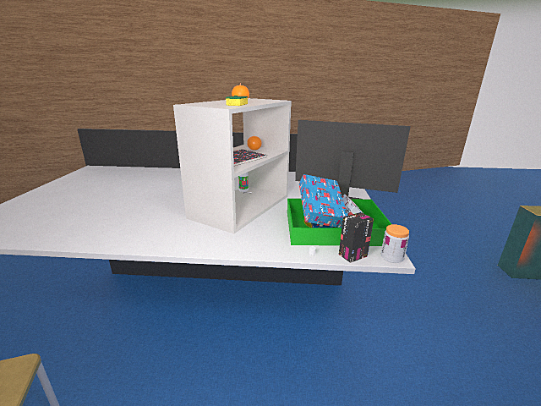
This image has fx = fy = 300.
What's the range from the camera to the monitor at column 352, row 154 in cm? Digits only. 141
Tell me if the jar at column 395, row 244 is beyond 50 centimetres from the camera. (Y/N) Y
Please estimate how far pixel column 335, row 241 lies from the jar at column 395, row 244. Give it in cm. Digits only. 22
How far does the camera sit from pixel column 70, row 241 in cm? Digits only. 117
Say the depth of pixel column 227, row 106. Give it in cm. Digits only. 115
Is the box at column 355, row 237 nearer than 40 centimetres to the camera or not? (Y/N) N
